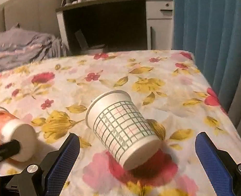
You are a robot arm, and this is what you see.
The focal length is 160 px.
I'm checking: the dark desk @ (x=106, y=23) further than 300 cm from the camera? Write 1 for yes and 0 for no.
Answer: 0
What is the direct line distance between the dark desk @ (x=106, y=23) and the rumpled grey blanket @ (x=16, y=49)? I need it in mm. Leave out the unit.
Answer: 903
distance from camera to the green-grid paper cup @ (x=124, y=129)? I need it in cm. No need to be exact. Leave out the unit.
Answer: 16
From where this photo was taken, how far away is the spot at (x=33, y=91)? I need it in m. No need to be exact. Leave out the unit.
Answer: 0.36
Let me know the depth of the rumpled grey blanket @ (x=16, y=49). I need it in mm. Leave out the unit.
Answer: 1231
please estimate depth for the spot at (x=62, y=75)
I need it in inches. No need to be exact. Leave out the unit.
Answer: 16
